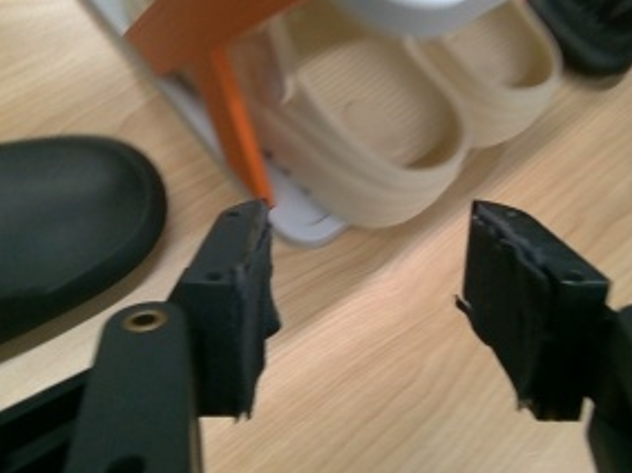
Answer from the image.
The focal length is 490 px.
What depth would a depth sensor at the camera report for the surface at column 101, row 68 in millimeters? Just the number.
Answer:
298
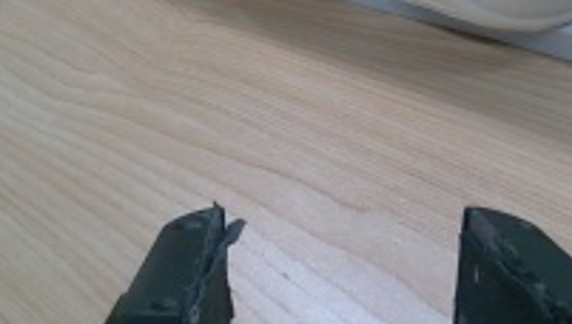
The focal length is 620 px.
What depth would a depth sensor at the camera report for the surface at column 29, row 223 in millimeters? Just the number.
Answer:
243
